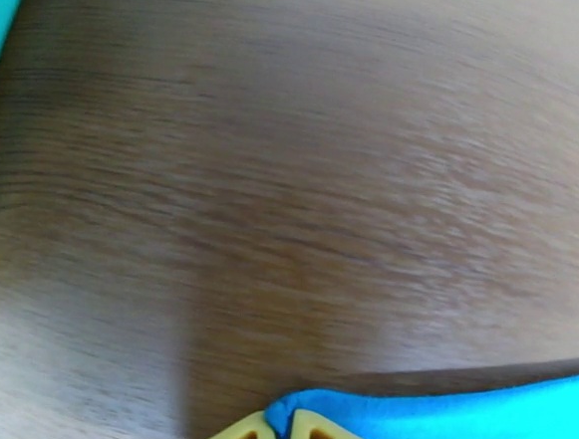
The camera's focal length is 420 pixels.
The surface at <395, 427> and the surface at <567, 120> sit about 9.0 cm from each other.
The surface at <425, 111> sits 8.8 cm from the camera.
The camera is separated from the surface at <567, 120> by 9.0 cm.
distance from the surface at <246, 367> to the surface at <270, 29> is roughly 7.6 cm
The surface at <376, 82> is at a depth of 8.8 cm.
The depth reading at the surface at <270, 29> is 8.6 cm.
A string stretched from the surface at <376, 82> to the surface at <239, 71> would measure 3.0 cm.
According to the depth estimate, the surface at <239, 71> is 8.7 cm from the camera.
